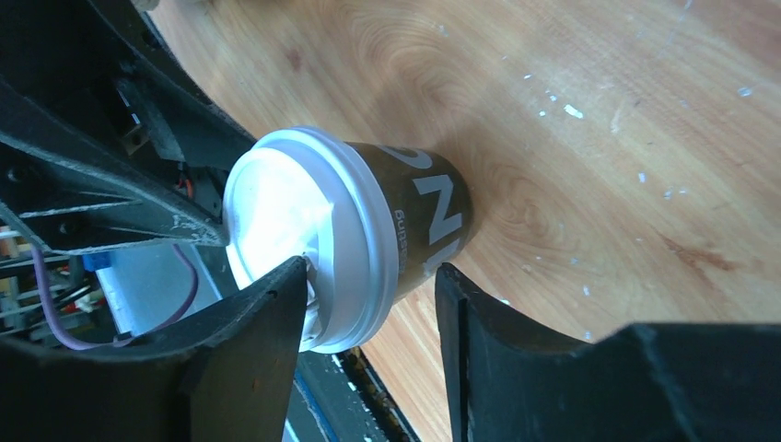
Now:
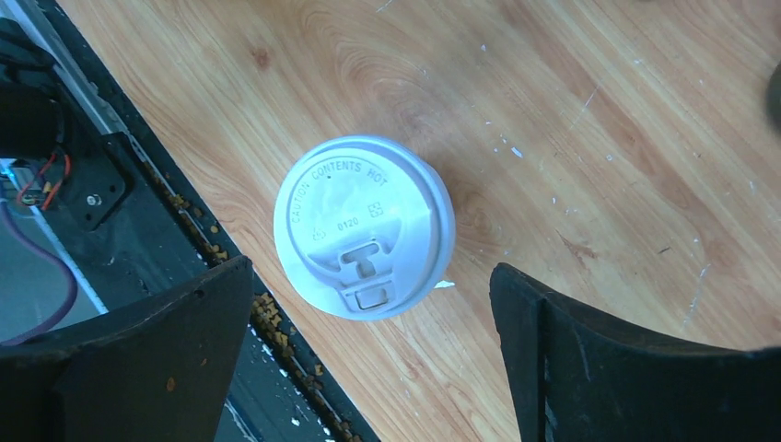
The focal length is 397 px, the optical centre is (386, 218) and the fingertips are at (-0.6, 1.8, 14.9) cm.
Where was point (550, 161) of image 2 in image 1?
[628, 116]
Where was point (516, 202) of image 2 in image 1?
[580, 185]
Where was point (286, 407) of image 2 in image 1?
[359, 422]
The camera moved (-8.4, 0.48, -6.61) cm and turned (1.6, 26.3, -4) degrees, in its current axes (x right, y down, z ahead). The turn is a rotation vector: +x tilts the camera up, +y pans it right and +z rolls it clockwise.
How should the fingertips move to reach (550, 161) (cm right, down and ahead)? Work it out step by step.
Match in image 1: (628, 116)
Lens distortion: small
Corrected for the turn = (628, 116) rotated by (-1.6, -26.3, 4) degrees = (426, 150)
Shift in x = 426 - 550 = -124 px
Pixels from centre = 426 - 386 = 40 px
Depth = (focal length * move right - pixels from centre * move ahead) / shift = (397 * (-8.4) - 40 * (-6.61)) / (-124) = (-3334.8 - (-264.4)) / (-124) = -3070.4 / (-124) = 24.8 cm
Right of the camera = (x - centre x) * depth / focal length = (550 - 386) * 24.8 / 397 = 10.2 cm
Down from the camera = (y - centre y) * depth / focal length = (161 - 218) * 24.8 / 397 = -3.6 cm
From the fingertips = (right, down, depth) - fingertips = (10.2, -3.6, 24.8) - (-0.6, 1.8, 14.9) = (10.8, -5.4, 9.9) cm
Would closing now pinch that exact spot? no
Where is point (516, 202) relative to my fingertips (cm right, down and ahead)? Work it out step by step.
Match in image 1: (580, 185)
Lens distortion: small
Corrected for the turn = (580, 185) rotated by (-1.6, -26.3, 4) degrees = (385, 205)
Shift in x = 385 - 516 = -131 px
Pixels from centre = 385 - 386 = -1 px
Depth = (focal length * move right - pixels from centre * move ahead) / shift = (397 * (-8.4) - (-1) * (-6.61)) / (-131) = (-3334.8 - 6.61) / (-131) = -3341.41 / (-131) = 25.5 cm
Right of the camera = (x - centre x) * depth / focal length = (516 - 386) * 25.5 / 397 = 8.4 cm
Down from the camera = (y - centre y) * depth / focal length = (202 - 218) * 25.5 / 397 = -1.0 cm
From the fingertips = (right, down, depth) - fingertips = (8.4, -1.0, 25.5) - (-0.6, 1.8, 14.9) = (9.0, -2.8, 10.6) cm
Would closing now pinch that exact spot? no
